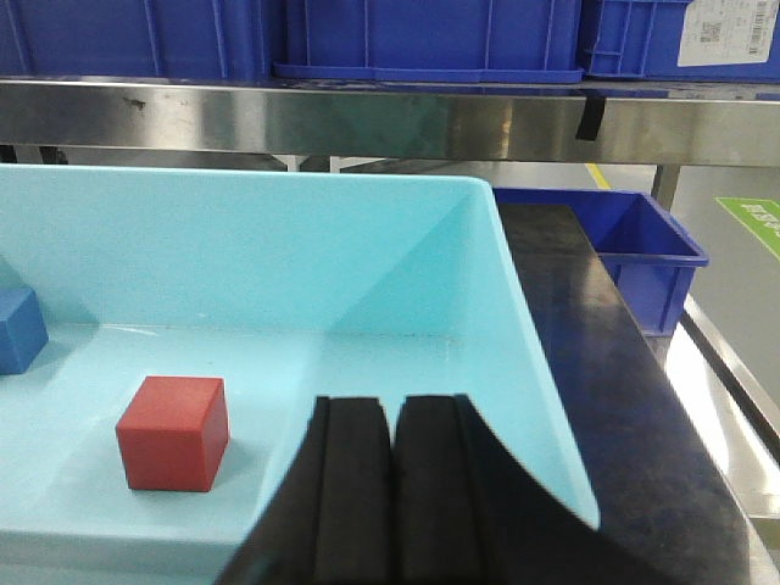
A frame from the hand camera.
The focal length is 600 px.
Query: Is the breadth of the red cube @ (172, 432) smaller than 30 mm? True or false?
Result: false
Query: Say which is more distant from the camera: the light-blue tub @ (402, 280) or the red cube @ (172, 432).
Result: light-blue tub
